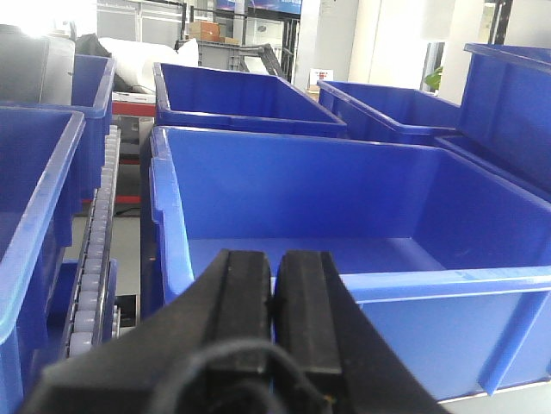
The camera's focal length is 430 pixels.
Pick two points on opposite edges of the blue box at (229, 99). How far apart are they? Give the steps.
Physical span ~ 33.9 cm
Opposite edges: (157, 94), (320, 106)
Apparent span = sqrt((320 - 157)**2 + (106 - 94)**2) = 163 px
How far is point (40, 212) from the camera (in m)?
0.336
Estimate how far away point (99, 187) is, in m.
0.679
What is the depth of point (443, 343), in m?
0.388
